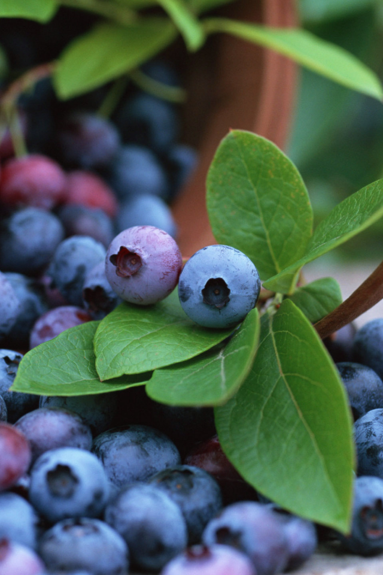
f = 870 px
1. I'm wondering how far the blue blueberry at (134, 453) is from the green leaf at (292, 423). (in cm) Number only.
3.1
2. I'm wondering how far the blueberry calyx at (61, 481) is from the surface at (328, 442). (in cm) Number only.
4.6
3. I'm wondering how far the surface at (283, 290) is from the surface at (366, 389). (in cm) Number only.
2.7
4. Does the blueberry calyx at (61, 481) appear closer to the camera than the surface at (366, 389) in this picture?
yes
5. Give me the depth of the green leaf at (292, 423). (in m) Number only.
0.155
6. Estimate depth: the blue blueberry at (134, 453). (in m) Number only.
0.166
